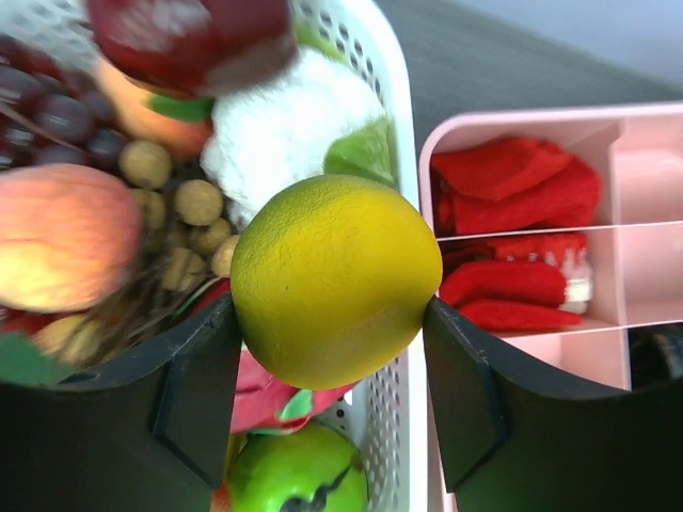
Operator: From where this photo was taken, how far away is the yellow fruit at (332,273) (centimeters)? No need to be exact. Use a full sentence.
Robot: The yellow fruit at (332,273) lies at roughly 12 centimetres from the camera.
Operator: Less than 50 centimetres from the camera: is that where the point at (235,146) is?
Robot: yes
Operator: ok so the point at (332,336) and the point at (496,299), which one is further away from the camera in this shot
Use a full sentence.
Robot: Comparing the point at (332,336) with the point at (496,299), the object at greater depth is the point at (496,299).
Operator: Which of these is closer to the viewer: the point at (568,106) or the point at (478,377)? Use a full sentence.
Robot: Weighing the point at (568,106) against the point at (478,377) for camera distance, the nearer is the point at (478,377).
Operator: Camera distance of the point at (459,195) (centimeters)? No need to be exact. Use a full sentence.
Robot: The camera is separated from the point at (459,195) by 23 centimetres.
